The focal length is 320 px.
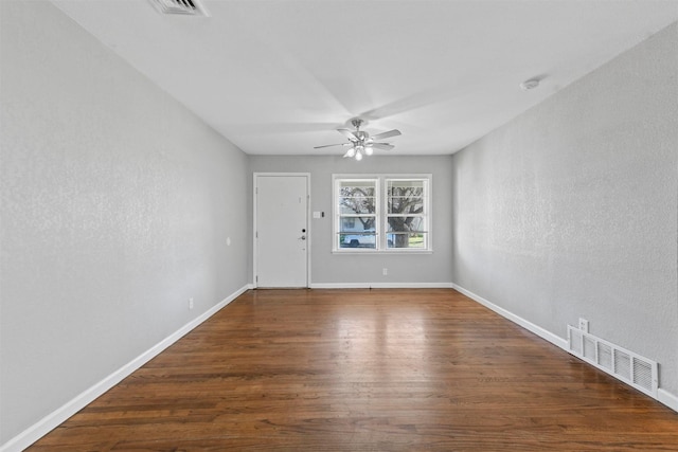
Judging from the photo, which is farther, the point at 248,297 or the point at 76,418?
the point at 248,297

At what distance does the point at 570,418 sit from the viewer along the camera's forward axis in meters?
1.89

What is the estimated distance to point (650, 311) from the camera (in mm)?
2119

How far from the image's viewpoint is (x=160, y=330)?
2.89m

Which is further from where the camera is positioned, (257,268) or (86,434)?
(257,268)

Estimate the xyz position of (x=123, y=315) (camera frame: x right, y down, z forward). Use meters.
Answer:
(-1.61, 0.67, 2.39)

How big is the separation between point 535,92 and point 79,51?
3609mm

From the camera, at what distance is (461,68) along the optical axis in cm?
254

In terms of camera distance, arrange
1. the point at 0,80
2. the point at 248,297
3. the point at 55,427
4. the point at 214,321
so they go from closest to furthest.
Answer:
the point at 0,80 < the point at 55,427 < the point at 214,321 < the point at 248,297

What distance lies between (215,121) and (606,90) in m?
3.77

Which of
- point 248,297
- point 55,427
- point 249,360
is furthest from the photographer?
point 248,297

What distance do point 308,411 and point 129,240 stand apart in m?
1.83

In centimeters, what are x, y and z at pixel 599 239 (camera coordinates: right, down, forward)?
(205, 11, 252)

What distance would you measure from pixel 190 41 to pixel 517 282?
12.8ft

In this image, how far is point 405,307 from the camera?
4.38 meters

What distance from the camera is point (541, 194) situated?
322 cm

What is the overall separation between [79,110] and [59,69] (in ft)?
0.78

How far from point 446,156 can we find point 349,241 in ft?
7.59

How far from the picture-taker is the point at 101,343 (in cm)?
217

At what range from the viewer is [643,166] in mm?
2160

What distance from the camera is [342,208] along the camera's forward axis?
578 cm

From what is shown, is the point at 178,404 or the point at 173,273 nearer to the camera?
the point at 178,404

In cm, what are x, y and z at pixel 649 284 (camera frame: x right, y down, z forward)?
(206, 39, 212)
